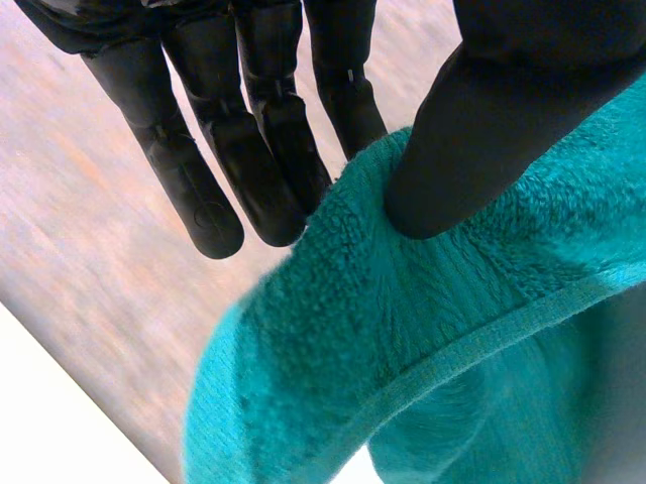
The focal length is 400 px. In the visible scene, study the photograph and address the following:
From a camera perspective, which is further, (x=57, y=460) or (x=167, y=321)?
(x=167, y=321)

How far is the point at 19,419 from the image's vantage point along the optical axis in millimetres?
452

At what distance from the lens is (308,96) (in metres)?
0.625

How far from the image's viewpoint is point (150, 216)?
60.1 centimetres

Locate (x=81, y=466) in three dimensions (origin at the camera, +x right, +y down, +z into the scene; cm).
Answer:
(-29.1, 26.6, 47.1)

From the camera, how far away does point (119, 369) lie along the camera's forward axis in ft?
1.927

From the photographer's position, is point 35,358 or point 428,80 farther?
point 428,80

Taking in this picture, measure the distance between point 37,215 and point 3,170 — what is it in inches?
3.33

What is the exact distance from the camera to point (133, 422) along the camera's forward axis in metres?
0.585

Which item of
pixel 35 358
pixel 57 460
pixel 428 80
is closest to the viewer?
pixel 57 460

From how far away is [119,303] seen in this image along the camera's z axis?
0.592m

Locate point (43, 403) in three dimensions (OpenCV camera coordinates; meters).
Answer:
(-0.354, 0.201, 0.496)

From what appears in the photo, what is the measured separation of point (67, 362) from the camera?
1.915ft

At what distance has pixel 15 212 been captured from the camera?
589 millimetres

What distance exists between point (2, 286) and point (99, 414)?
24.1cm

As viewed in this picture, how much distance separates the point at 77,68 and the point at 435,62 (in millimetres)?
563

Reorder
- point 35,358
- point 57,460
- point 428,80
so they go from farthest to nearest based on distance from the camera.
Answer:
point 428,80 → point 35,358 → point 57,460

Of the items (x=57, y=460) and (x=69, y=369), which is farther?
(x=69, y=369)

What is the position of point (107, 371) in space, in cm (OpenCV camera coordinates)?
(-32.3, 18.8, 58.6)

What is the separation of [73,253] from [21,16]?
0.374 m

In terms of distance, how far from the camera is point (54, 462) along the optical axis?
1.468 ft

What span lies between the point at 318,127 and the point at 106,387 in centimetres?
50.9

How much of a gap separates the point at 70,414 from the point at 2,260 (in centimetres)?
25.7
